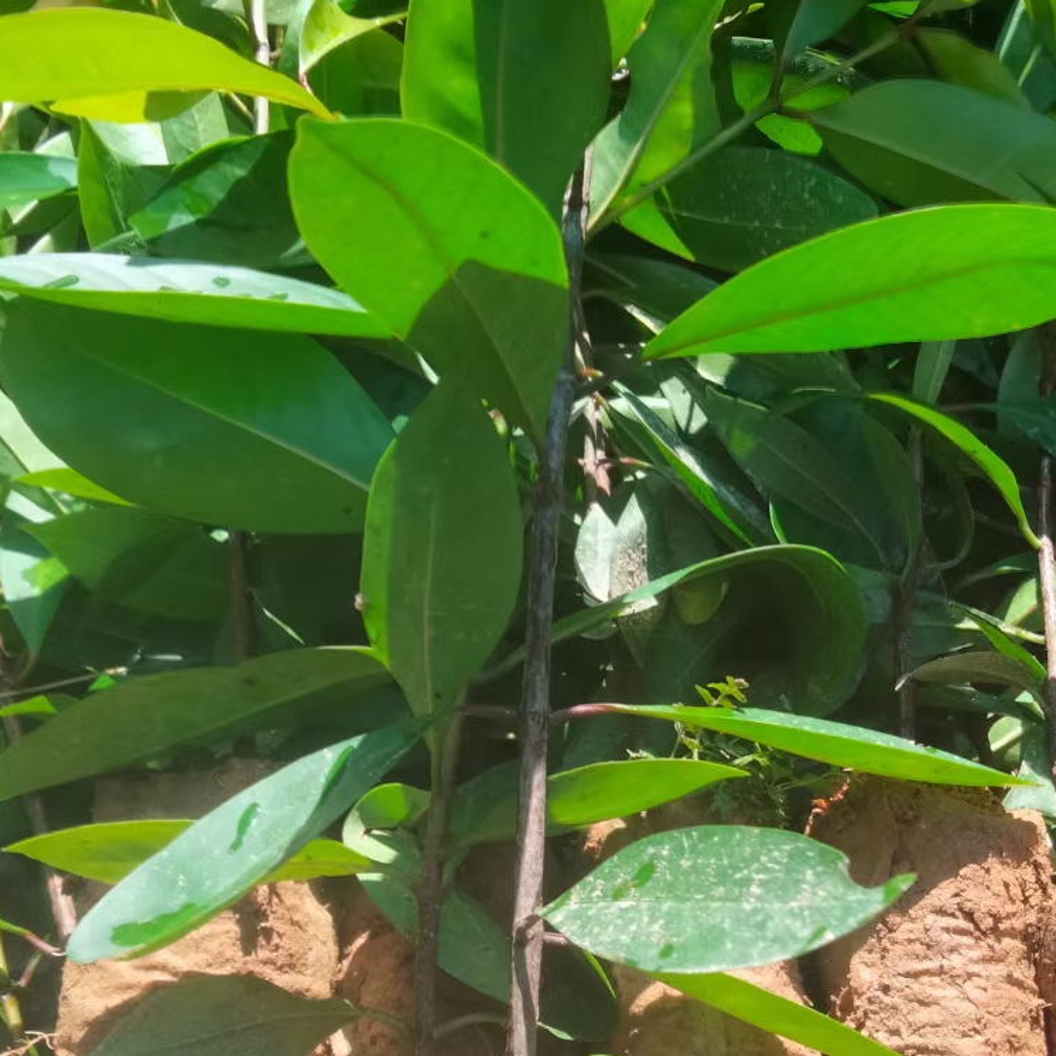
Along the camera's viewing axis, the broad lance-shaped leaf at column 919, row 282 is 49.1 centimeters out.
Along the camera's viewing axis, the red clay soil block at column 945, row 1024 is 54.7 centimeters out.
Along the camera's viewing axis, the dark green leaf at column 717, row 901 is 46.9 centimeters out.
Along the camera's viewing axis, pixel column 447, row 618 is 49.6 centimeters out.
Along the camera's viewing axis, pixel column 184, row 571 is 59.7 centimeters out.
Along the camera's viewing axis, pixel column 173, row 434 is 51.4 centimeters out.
